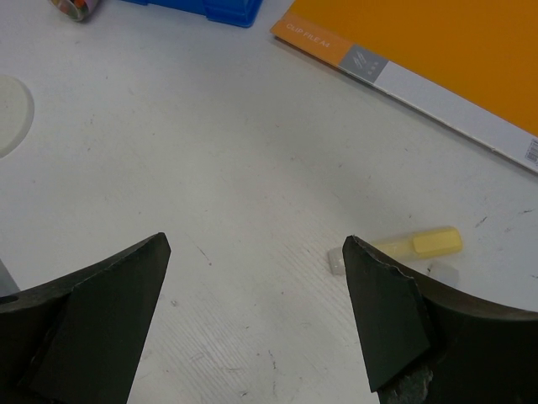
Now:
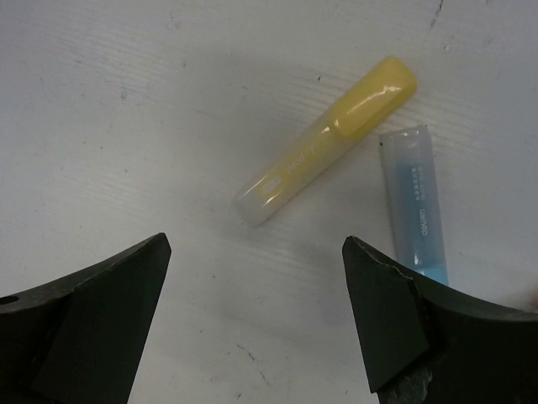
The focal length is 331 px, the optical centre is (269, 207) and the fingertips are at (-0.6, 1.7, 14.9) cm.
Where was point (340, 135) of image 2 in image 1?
[414, 249]
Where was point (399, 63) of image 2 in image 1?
[458, 233]
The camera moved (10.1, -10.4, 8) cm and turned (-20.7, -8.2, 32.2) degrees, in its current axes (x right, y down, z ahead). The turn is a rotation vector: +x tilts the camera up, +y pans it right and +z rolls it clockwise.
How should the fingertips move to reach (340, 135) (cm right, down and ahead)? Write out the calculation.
Match in image 1: (414, 249)
Lens distortion: small
Without the rotation = (414, 249) rotated by (20.7, 8.2, -32.2) degrees = (449, 20)
Shift in y = 20 - 135 = -115 px
Pixels from centre = 20 - 207 = -187 px
Depth = (focal length * move down - pixels from centre * move ahead) / shift = (331 * (-10.4) - (-187) * 8) / (-115) = (-3442.4 - (-1496)) / (-115) = -1946.4 / (-115) = 16.9 cm
Right of the camera = (x - centre x) * depth / focal length = (340 - 269) * 16.9 / 331 = 3.6 cm
Down from the camera = (y - centre y) * depth / focal length = (135 - 207) * 16.9 / 331 = -3.7 cm
From the fingertips = (right, down, depth) - fingertips = (3.6, -3.7, 16.9) - (-0.6, 1.7, 14.9) = (4.2, -5.4, 2.0) cm
Is that point where the fingertips would close? no
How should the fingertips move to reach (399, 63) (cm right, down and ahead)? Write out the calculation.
Match in image 1: (458, 233)
Lens distortion: small
Without the rotation = (458, 233) rotated by (20.7, 8.2, -32.2) degrees = (494, -33)
Shift in y = -33 - 63 = -96 px
Pixels from centre = -33 - 207 = -240 px
Depth = (focal length * move down - pixels from centre * move ahead) / shift = (331 * (-10.4) - (-240) * 8) / (-96) = (-3442.4 - (-1920)) / (-96) = -1522.4 / (-96) = 15.9 cm
Right of the camera = (x - centre x) * depth / focal length = (399 - 269) * 15.9 / 331 = 6.2 cm
Down from the camera = (y - centre y) * depth / focal length = (63 - 207) * 15.9 / 331 = -6.9 cm
From the fingertips = (right, down, depth) - fingertips = (6.2, -6.9, 15.9) - (-0.6, 1.7, 14.9) = (6.8, -8.6, 1.0) cm
Is that point where the fingertips would close? no
